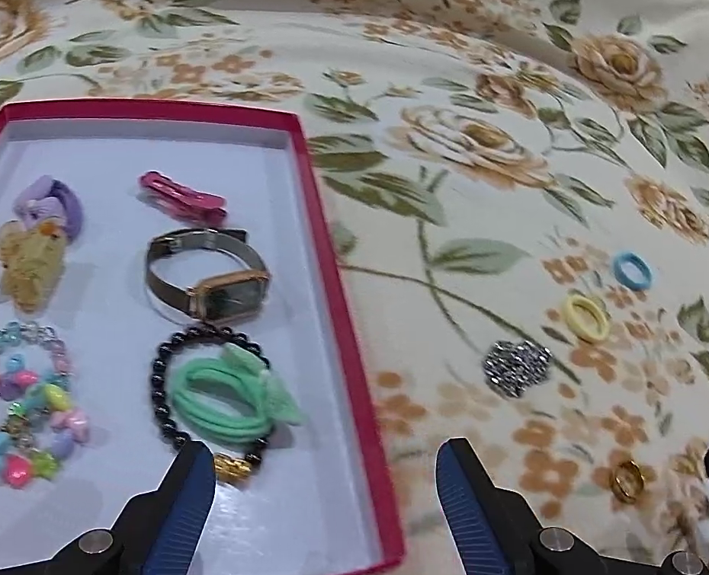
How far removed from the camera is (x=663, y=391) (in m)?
0.26

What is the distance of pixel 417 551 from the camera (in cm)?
16.7

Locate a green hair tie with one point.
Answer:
[235, 403]

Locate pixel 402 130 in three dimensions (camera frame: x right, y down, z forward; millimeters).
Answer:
(42, -134, 384)

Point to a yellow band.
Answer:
[587, 317]

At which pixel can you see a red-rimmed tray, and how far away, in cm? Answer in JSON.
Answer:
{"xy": [346, 343], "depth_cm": 20.9}

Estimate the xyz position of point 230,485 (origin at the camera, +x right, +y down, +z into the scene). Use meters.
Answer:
(-0.049, 0.078, 0.170)

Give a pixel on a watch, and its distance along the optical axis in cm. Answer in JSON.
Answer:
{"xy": [212, 281], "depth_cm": 20.1}

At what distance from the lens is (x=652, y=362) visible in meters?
0.28

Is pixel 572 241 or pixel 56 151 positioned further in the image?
pixel 572 241

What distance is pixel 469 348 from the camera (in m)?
0.25

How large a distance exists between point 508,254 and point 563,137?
10.36 inches

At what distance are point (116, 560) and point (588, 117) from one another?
2.190 feet

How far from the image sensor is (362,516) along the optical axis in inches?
6.87

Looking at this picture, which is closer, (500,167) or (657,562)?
(657,562)

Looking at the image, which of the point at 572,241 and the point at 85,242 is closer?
the point at 85,242

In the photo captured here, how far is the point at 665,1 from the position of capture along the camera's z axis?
55.2cm

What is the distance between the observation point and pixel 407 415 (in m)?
0.21

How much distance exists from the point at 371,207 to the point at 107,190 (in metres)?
0.17

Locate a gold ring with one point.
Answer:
(627,479)

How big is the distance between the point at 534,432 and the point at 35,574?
0.22m

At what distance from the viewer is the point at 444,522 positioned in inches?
6.99

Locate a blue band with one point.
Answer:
(633, 269)
